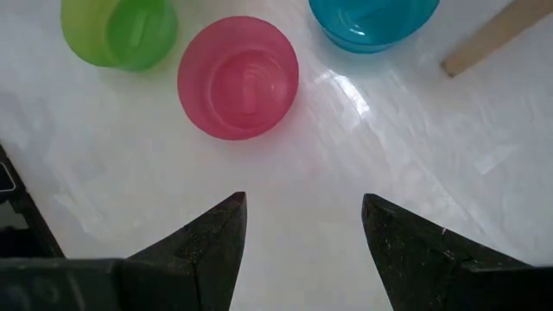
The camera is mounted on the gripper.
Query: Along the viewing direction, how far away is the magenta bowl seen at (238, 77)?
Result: 31.9 cm
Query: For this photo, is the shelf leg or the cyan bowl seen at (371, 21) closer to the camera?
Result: The shelf leg
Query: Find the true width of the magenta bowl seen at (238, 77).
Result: 12.5 cm
